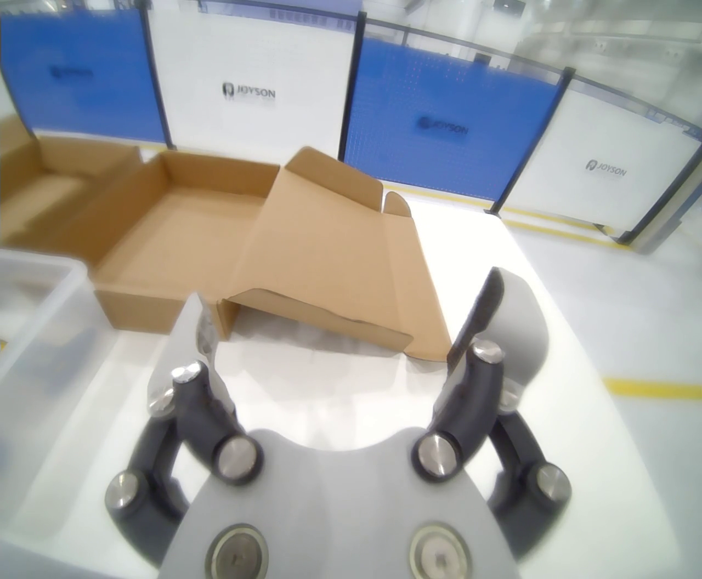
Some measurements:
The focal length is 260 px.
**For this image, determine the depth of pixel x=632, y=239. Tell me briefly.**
Somewhere near 2.63 metres.

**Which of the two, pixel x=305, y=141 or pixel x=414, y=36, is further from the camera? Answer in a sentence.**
It would be pixel x=305, y=141.

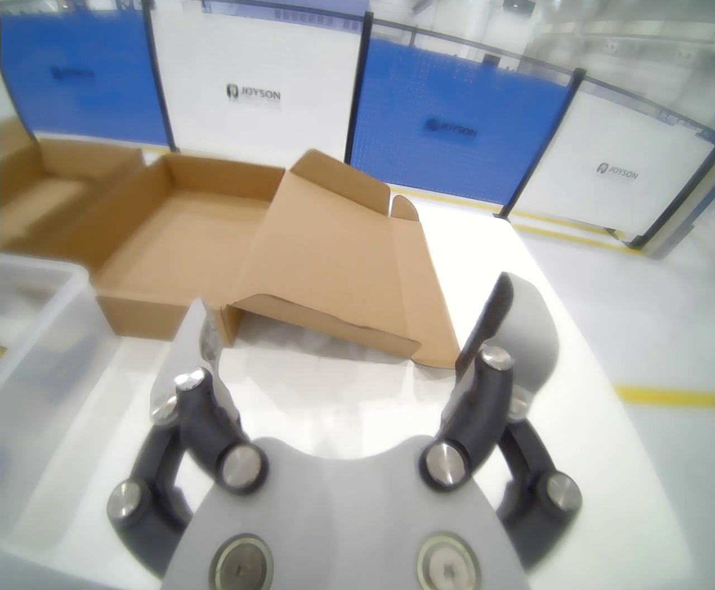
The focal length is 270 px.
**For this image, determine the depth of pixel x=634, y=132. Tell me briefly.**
Somewhere near 1.96 metres.

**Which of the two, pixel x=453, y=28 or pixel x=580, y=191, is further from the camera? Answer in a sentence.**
It would be pixel x=580, y=191.

